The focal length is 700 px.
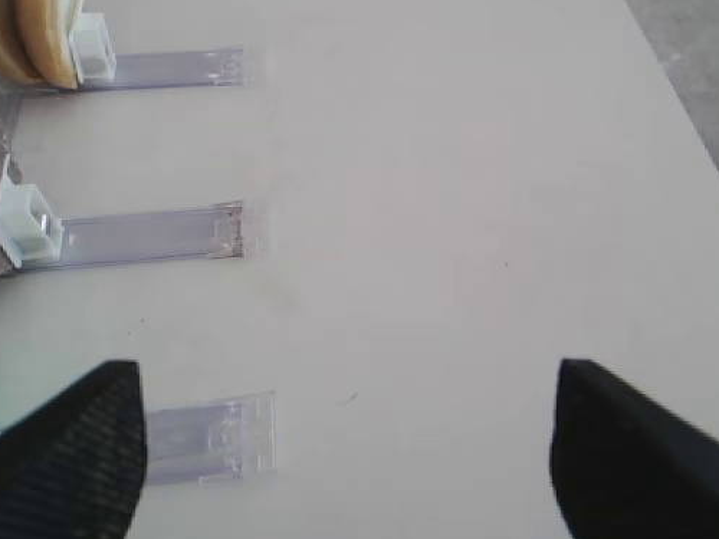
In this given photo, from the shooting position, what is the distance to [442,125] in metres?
0.464

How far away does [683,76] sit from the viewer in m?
1.771

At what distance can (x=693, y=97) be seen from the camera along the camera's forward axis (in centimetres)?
172.0

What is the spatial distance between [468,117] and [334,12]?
5.85 inches

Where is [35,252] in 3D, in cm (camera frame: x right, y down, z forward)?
(-17.7, -0.9, 38.3)

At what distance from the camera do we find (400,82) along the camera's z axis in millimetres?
489

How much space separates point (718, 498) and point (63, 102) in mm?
480

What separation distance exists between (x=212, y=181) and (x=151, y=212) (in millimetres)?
41

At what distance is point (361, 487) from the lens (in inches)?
12.61

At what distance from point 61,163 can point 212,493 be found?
23.9 cm

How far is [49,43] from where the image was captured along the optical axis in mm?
423

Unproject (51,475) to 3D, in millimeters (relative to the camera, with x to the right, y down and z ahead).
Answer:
(-38, 25, 87)

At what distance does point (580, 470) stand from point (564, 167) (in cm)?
35.8

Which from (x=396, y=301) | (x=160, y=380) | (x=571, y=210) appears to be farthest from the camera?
(x=571, y=210)

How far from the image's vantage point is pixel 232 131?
1.500ft

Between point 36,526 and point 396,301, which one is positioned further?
point 396,301

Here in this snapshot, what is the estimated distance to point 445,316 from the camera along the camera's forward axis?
14.78 inches

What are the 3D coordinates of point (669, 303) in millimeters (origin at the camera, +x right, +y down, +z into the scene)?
(167, 19, 383)

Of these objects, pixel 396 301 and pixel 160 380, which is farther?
pixel 396 301

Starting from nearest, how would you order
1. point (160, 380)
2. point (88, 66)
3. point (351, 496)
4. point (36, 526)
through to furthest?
1. point (36, 526)
2. point (351, 496)
3. point (160, 380)
4. point (88, 66)

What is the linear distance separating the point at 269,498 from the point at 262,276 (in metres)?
0.123

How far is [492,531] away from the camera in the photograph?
31.1 centimetres

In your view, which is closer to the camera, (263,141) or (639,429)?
(639,429)
